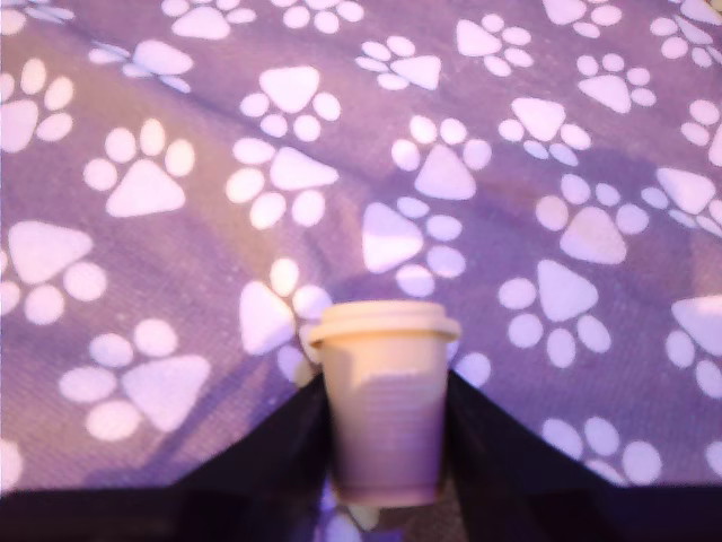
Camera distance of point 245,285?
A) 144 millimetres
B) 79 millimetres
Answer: A
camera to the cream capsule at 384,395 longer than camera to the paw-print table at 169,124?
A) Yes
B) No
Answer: B
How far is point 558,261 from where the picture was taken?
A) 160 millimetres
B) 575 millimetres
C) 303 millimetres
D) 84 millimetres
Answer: A
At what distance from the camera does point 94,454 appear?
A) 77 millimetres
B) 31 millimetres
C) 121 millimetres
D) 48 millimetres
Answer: C
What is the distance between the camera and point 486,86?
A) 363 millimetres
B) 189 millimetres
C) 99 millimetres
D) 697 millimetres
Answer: B
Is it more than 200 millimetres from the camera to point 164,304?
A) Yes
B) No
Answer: B
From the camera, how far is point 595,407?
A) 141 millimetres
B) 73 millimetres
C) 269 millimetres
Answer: A
